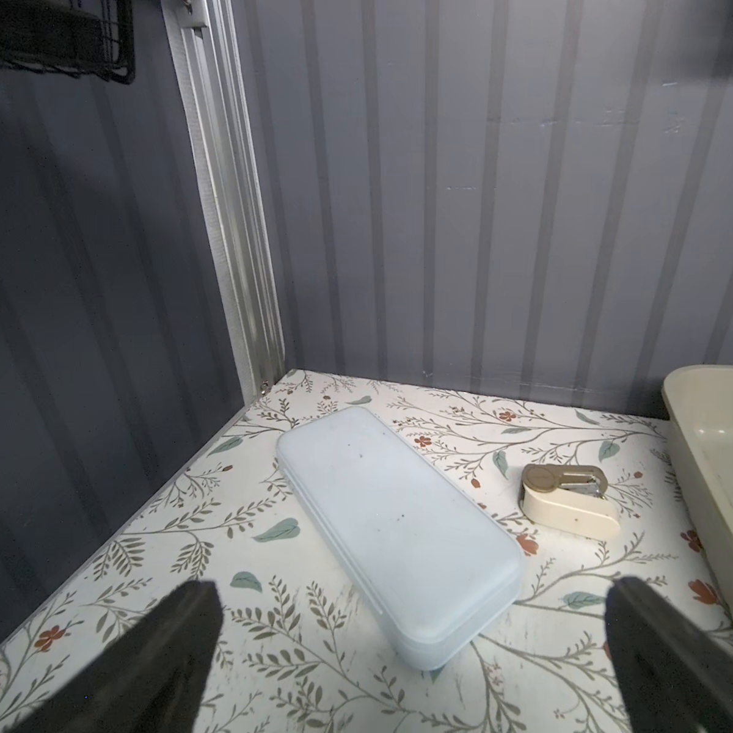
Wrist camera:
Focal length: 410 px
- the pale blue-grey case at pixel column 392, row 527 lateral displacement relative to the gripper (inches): left: 0.3
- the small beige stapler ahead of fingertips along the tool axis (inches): 6.0
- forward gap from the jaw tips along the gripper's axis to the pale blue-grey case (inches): 5.0
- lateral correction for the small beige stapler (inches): right: 4.4
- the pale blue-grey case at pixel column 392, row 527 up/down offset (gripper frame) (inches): down: 4.5
